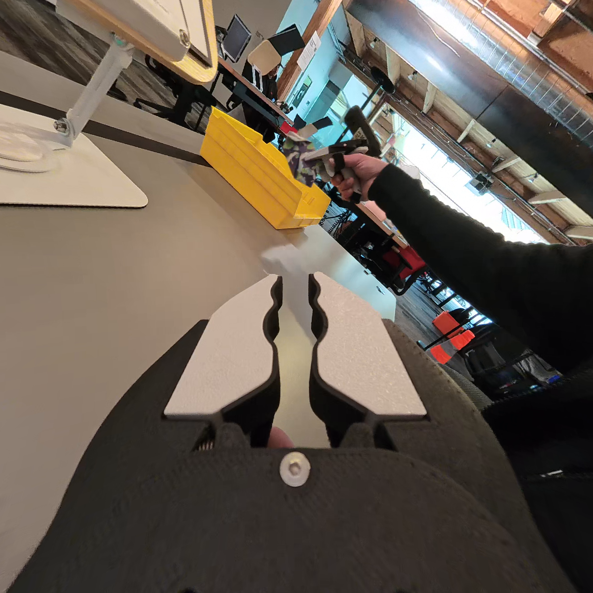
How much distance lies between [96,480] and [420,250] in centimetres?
54.2

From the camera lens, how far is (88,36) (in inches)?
124.25

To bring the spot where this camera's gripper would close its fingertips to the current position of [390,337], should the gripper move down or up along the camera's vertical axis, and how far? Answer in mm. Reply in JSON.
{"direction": "down", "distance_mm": 25}

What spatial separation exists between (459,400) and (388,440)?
0.077ft

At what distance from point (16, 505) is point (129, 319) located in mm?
120

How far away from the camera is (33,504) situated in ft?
0.376

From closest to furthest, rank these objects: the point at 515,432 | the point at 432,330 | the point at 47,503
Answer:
the point at 47,503 → the point at 515,432 → the point at 432,330

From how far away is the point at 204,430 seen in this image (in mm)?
60

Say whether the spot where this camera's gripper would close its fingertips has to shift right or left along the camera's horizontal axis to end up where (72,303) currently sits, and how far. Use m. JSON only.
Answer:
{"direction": "left", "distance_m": 0.167}

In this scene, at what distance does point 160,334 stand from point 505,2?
4799 mm

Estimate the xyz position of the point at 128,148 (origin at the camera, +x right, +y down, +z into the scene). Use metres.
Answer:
(-0.268, -0.237, 0.398)

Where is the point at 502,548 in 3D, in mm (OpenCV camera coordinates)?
(33, 40, 40)

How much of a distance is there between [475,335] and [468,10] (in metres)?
3.571

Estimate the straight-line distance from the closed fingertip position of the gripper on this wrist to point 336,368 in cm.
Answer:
7.6

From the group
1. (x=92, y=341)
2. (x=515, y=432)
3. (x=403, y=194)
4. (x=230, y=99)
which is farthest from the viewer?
(x=230, y=99)

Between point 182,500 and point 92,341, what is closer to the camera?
point 182,500

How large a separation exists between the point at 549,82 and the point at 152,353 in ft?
14.174

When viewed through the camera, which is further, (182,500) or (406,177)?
(406,177)

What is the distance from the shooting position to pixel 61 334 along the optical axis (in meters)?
0.168

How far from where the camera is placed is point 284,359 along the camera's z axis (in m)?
0.287

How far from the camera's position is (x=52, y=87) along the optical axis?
384 millimetres

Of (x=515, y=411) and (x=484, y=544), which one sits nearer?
(x=484, y=544)

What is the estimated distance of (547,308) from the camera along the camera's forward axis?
1.152 feet

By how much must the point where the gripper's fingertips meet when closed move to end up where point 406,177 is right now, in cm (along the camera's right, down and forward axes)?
(22.4, -23.1, 36.5)

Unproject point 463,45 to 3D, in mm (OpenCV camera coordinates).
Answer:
(2097, -3153, 3126)

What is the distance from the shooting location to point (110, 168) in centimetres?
32.5

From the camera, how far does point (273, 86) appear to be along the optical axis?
2.908 meters
